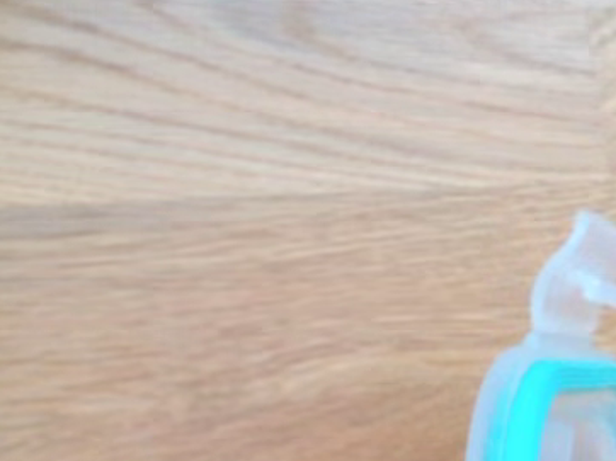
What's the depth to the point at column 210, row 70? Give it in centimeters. 24.6 cm
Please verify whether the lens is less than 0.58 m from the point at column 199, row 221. yes
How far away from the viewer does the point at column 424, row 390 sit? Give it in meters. 0.258 m
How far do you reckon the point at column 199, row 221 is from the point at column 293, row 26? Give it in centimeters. 5.7 cm
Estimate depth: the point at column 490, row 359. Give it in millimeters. 268 mm
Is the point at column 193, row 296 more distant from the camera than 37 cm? no
